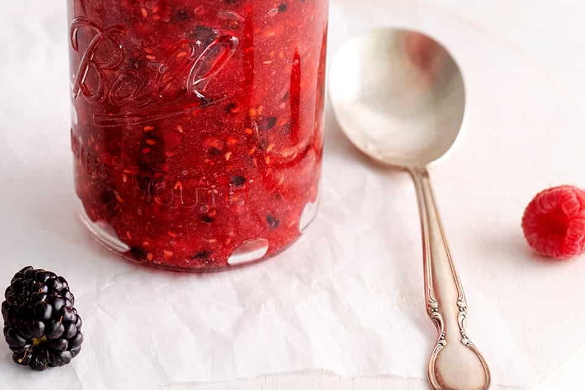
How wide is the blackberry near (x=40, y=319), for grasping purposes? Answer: Around 1.9 cm across.
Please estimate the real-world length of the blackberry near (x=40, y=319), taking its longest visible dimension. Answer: Estimated 2.6 cm.
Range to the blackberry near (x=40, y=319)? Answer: About 58.3 cm.
